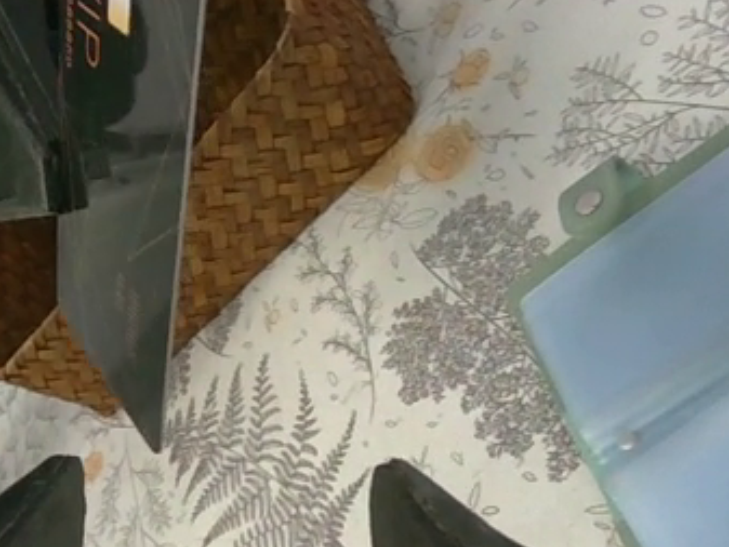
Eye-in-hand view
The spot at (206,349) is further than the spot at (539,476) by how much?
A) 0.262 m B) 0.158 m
B
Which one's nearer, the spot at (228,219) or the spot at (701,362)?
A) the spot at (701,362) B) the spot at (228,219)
A
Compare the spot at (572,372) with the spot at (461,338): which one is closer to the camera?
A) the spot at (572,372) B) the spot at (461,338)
A
